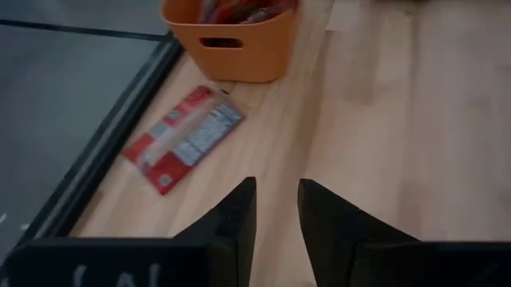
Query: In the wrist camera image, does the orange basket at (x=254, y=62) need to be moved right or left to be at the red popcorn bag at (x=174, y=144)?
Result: Left
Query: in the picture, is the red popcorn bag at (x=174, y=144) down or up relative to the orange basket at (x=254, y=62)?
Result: Down
